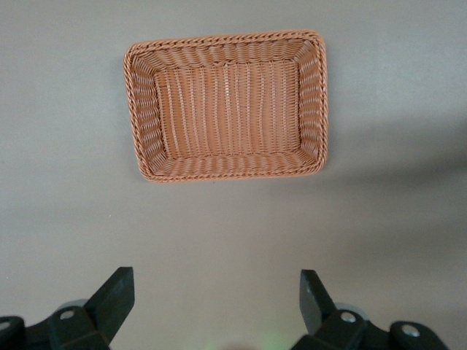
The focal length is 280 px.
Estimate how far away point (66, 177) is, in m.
0.594
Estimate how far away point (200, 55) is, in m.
0.503
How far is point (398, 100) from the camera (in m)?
0.542
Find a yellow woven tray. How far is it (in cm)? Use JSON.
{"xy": [224, 106], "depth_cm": 55.0}
